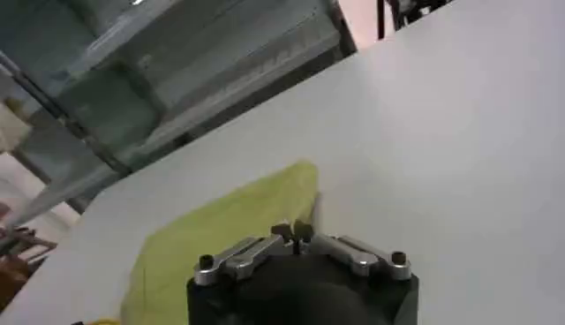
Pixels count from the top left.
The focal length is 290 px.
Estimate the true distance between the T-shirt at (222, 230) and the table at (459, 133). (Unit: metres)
0.280 metres
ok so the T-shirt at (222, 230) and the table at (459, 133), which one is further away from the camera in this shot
the T-shirt
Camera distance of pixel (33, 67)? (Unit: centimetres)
95.8 centimetres
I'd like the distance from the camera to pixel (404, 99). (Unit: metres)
0.359 metres
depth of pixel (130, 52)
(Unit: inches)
52.2 inches
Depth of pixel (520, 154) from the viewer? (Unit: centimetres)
22.5 centimetres
